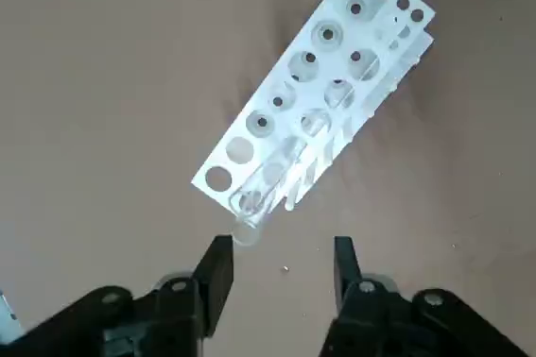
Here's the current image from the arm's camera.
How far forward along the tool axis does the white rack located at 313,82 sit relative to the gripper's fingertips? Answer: roughly 5in
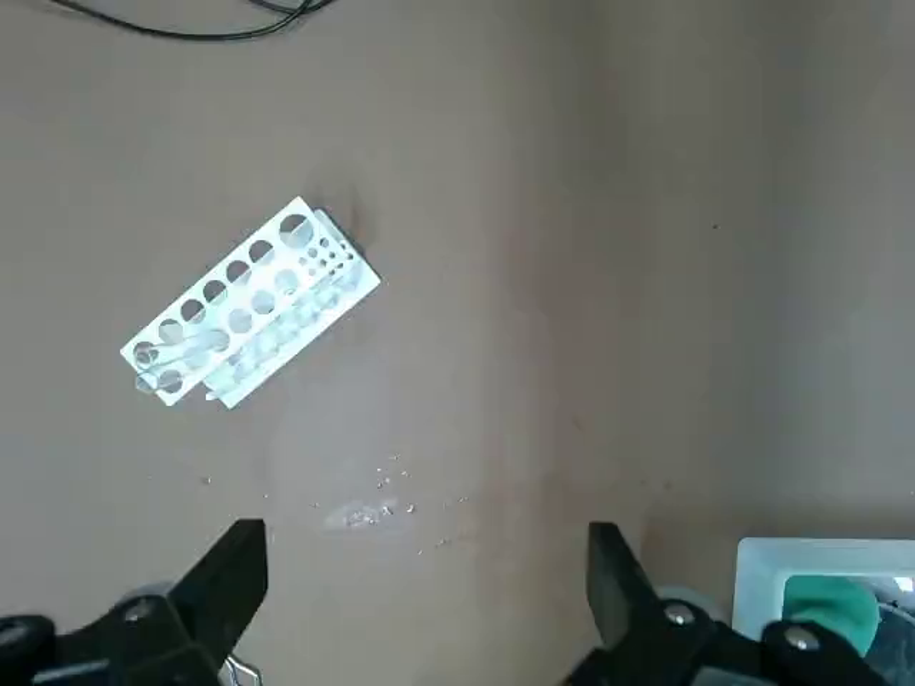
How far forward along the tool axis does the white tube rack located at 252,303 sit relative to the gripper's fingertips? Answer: roughly 14in
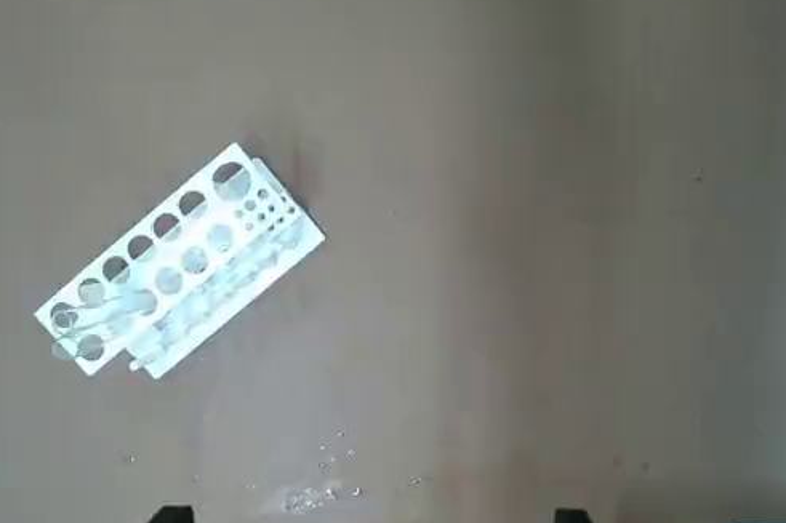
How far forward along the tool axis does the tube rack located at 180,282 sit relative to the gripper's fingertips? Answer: roughly 14in
